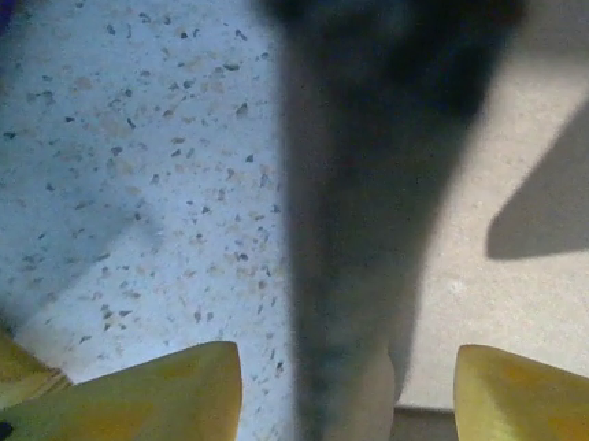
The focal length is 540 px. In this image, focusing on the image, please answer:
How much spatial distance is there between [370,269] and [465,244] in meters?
0.034

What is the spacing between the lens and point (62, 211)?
135 mm

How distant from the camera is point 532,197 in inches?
6.85

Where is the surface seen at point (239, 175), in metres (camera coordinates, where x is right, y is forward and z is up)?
(-0.015, 0.146, 0.012)

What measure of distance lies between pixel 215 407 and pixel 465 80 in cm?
12.4

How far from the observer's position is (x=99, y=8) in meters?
0.129

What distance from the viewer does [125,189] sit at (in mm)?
138

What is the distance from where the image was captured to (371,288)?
16.2 cm

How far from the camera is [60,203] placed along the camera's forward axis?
13.4 centimetres

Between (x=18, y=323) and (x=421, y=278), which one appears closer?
(x=18, y=323)

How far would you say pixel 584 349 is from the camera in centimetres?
18.9

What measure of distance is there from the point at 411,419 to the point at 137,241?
0.336ft

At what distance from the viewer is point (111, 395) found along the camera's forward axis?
2.99 inches

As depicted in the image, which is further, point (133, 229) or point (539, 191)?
point (539, 191)

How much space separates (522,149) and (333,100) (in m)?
0.069

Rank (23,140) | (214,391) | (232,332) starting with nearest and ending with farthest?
1. (214,391)
2. (23,140)
3. (232,332)

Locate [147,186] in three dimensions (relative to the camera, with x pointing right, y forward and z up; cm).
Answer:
(-3.7, 13.9, 0.9)

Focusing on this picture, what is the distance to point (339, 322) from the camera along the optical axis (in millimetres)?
160

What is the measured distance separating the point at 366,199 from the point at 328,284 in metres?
0.027

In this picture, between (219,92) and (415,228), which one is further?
(415,228)

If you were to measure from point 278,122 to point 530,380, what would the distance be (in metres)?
0.095

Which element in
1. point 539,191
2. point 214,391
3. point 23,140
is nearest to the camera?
point 214,391

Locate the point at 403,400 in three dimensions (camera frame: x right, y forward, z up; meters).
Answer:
(0.035, 0.171, -0.057)
